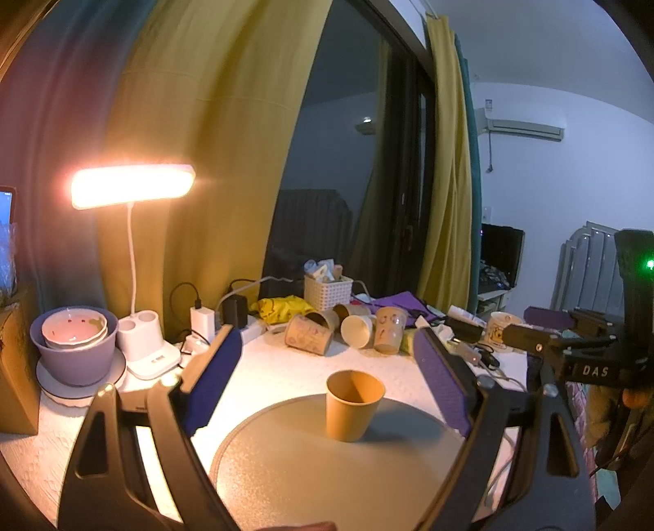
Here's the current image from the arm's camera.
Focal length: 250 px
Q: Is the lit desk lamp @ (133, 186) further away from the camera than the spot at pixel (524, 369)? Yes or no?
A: no
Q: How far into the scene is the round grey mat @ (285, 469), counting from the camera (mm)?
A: 204 mm
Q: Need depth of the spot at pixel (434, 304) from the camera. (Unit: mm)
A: 1190 mm
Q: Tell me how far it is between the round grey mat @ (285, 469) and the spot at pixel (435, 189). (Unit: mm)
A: 1246 mm
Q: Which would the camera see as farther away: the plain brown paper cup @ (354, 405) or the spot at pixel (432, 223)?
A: the spot at pixel (432, 223)
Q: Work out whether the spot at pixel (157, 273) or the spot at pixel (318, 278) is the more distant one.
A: the spot at pixel (318, 278)
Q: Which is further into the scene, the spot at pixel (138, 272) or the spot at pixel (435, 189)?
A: the spot at pixel (435, 189)
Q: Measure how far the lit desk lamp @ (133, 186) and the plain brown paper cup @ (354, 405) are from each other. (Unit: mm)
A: 341 mm
